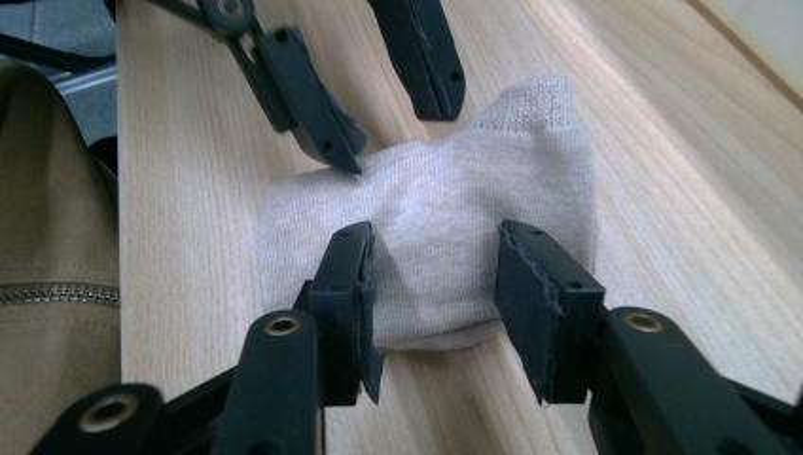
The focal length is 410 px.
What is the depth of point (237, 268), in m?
0.133
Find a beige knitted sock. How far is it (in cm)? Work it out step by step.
Position in the image: (436, 192)
Edges: (396, 147), (476, 342)
Size in the image = √((476 - 396)² + (342 - 147)²) = 211 px
Real size ≈ 5.6 cm
Depth = focal length · real size / size in the image = 410 · 5.6 / 211 = 10.9 cm
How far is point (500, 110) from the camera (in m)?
0.100
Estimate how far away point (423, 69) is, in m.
0.117
